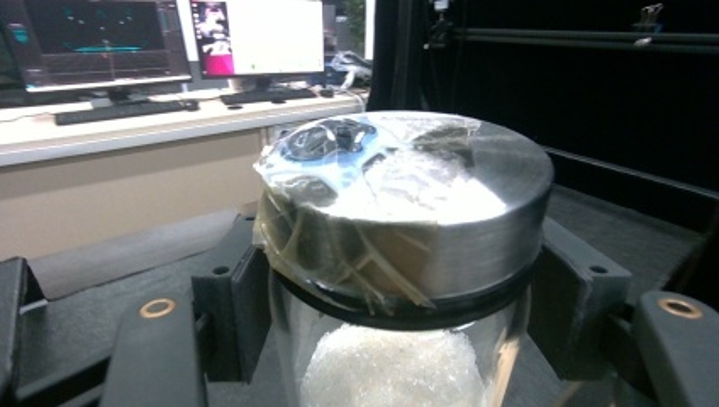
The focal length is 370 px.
the point at column 490, row 262 depth from viewpoint	0.065 meters
the point at column 228, row 331 z-depth	0.074 meters
Euclidean distance the point at column 117, row 172 to the point at column 228, row 331	1.555 meters
the point at column 221, row 111/the point at column 511, row 29 closer to camera	the point at column 511, row 29
estimated depth of the point at column 117, row 172	1.356 meters
nearer of the point at column 38, row 206 and the point at column 479, row 204	the point at column 479, row 204
